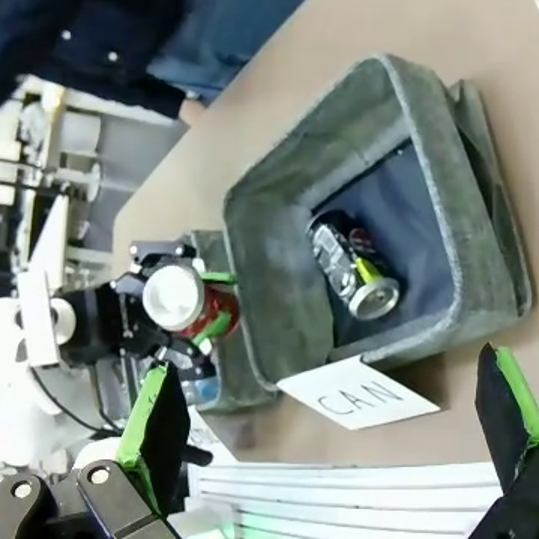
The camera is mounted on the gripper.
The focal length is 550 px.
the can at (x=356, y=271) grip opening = 5.5 cm
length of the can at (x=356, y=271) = 11.5 cm
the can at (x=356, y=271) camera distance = 50.3 cm
